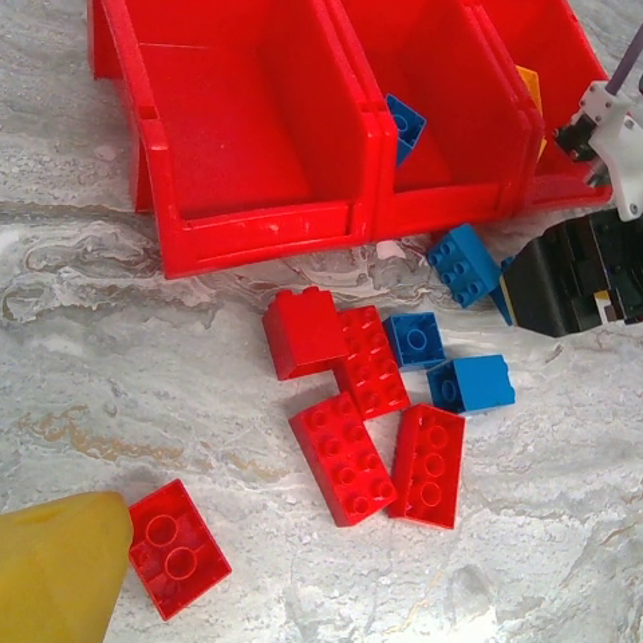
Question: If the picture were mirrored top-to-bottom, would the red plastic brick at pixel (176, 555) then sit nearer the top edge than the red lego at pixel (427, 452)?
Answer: Yes.

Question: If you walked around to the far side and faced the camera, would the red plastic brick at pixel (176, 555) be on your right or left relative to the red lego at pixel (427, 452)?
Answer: Right.

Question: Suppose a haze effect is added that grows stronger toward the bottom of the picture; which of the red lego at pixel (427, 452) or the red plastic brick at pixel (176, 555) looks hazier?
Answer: The red plastic brick.

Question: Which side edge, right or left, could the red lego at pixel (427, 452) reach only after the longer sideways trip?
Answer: Left.

